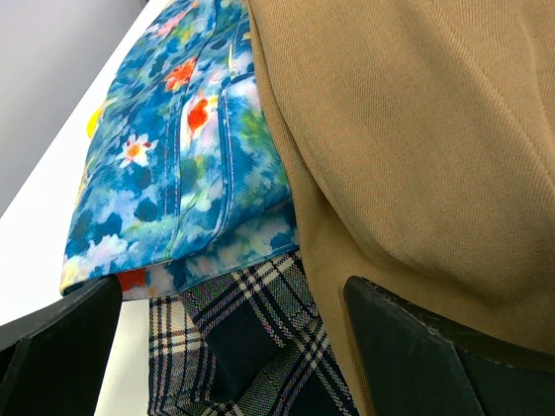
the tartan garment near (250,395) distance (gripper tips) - 5.0 cm
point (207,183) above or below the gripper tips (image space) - above
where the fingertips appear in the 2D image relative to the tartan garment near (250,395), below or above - above
